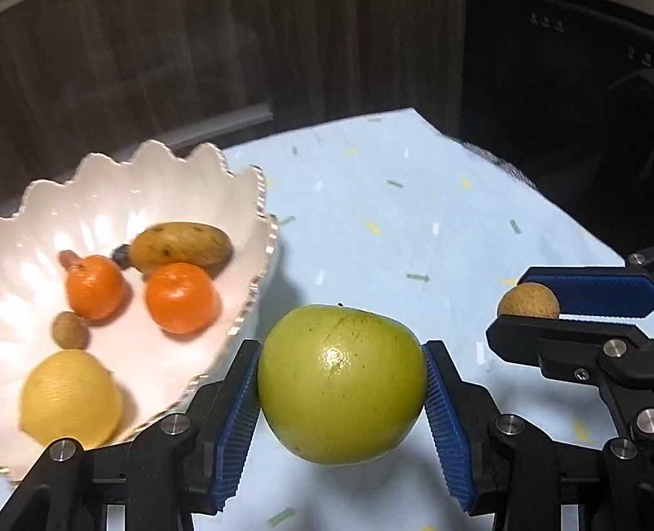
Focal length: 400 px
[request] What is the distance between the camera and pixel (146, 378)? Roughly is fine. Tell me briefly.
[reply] It's about 22cm away.
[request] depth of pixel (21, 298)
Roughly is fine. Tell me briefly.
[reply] About 26cm.
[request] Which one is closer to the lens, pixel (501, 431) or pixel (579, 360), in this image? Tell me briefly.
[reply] pixel (501, 431)
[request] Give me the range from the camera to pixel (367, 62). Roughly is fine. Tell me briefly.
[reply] I'd estimate 67cm.
